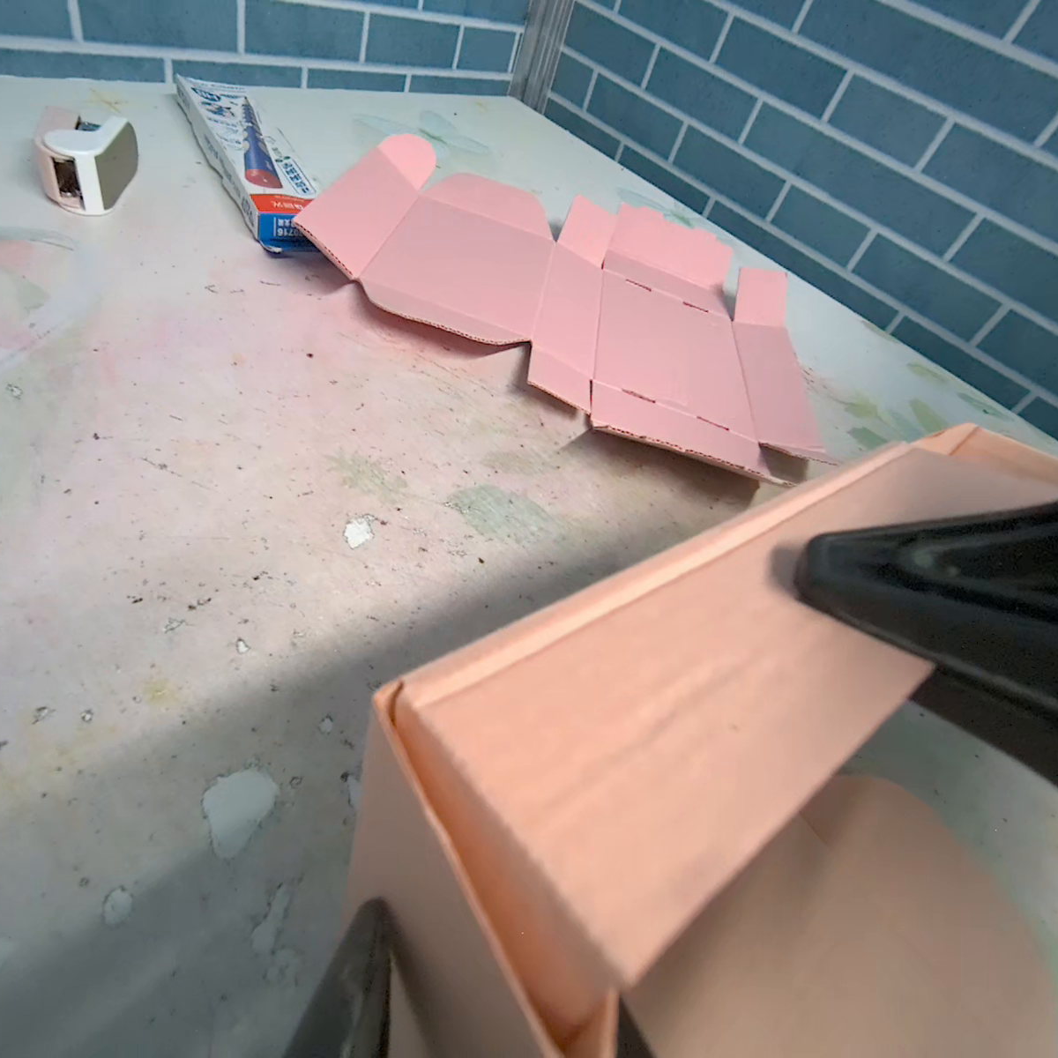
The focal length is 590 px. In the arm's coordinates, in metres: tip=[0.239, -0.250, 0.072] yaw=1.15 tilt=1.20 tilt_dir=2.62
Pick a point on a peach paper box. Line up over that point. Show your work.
Peach paper box: at (689, 380)
Going straight down, the gripper lands at: (453, 923)
Error right in the image ≈ 0.166 m
Error up in the image ≈ 0.301 m
Image right, in the arm's axes = (cos(yaw), sin(yaw)) = (cos(1.15), sin(1.15)) = (0.408, 0.913)
Image up, in the arm's axes = (-sin(yaw), cos(yaw)) = (-0.913, 0.408)
Move = error right · image right + error up · image up = 0.166 · (0.408, 0.913) + 0.301 · (-0.913, 0.408) = (-0.207, 0.274) m
Target = tip + move = (0.239, -0.250) + (-0.207, 0.274) = (0.032, 0.024) m
Distance to move = √((-0.207)² + 0.274²) = 0.343 m
Lined up before the move (within 0.02 m)? 0.343 ≥ 0.02, so no
